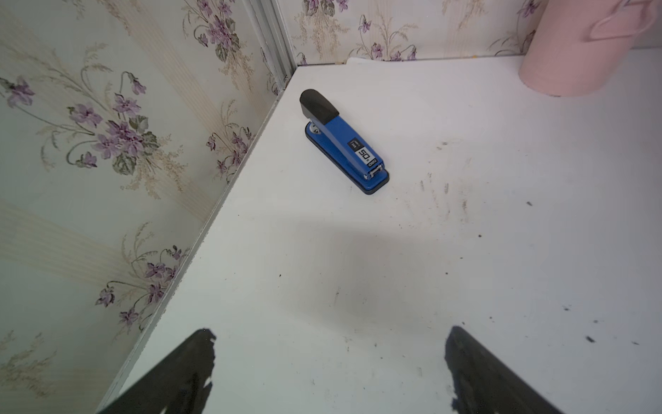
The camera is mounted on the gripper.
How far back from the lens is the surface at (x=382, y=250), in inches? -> It's roughly 9.7 in from the lens.
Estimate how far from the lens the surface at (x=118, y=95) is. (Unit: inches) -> The camera is 10.1 in from the surface at (x=118, y=95).
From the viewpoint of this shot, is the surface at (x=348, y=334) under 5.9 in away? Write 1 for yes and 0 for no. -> 0
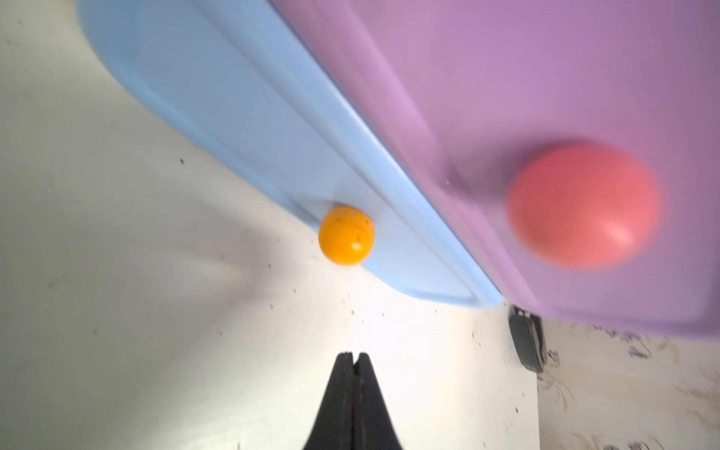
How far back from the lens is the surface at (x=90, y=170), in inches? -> It's roughly 3.3 in from the lens.
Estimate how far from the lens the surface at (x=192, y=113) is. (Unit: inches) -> The camera is 3.4 in from the surface at (x=192, y=113).
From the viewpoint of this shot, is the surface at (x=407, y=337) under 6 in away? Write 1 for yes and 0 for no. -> 0
